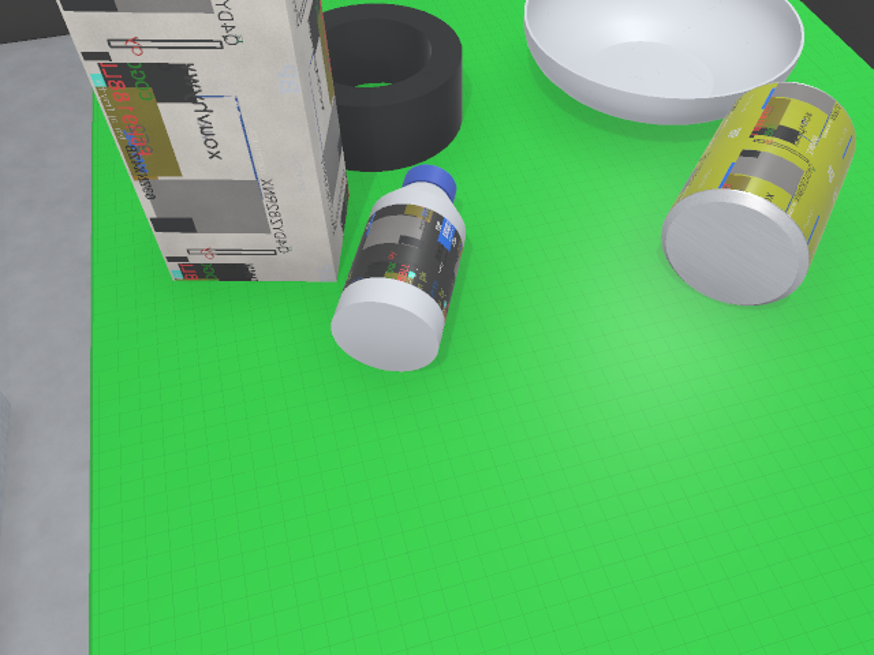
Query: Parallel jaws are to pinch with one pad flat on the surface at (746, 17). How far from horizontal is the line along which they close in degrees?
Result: 41 deg
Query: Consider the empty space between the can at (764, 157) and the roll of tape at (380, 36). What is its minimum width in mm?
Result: 153 millimetres
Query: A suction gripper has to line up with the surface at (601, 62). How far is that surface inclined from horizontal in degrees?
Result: 0 deg
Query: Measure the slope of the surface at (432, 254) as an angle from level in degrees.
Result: 38 deg
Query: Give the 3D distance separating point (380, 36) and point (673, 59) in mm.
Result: 208 millimetres
